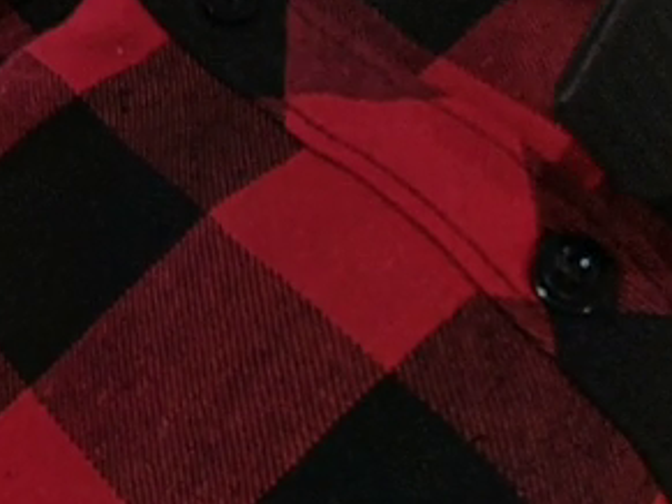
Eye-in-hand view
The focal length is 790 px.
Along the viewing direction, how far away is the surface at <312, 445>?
10.1 centimetres.
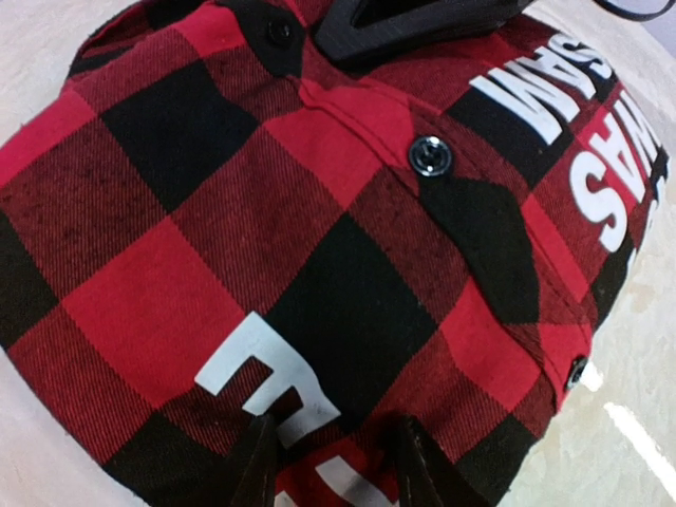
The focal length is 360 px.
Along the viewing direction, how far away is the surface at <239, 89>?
10.4 centimetres.
